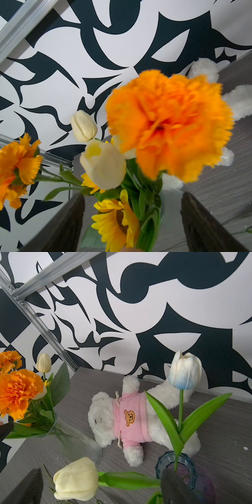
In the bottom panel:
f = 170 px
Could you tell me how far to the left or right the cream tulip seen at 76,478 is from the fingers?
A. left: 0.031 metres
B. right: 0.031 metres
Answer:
A
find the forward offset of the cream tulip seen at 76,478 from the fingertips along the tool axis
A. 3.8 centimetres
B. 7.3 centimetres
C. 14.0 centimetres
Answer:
A
